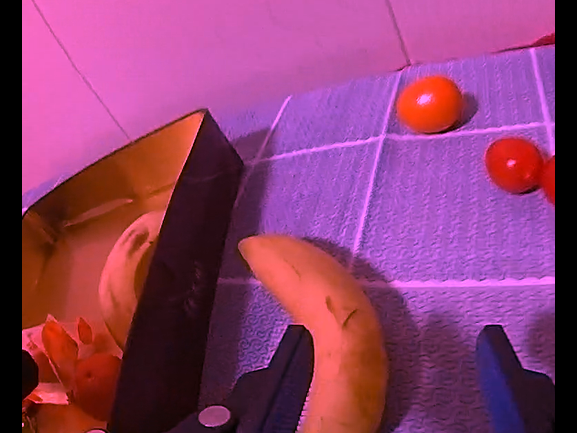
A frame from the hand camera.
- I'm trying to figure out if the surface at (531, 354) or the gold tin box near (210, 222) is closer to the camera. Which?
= surface at (531, 354)
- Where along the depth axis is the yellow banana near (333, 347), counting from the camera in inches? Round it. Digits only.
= 6
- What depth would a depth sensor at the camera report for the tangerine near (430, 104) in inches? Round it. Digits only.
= 9
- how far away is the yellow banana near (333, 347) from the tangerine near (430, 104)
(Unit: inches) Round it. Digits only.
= 6
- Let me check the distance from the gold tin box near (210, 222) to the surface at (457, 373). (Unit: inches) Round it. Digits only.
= 7
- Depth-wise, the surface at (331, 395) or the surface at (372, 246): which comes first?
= surface at (331, 395)
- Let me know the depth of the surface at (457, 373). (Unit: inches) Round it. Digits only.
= 6
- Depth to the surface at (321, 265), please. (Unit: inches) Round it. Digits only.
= 7
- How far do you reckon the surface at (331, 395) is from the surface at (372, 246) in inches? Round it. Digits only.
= 4
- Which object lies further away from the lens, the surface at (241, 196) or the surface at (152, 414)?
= surface at (241, 196)
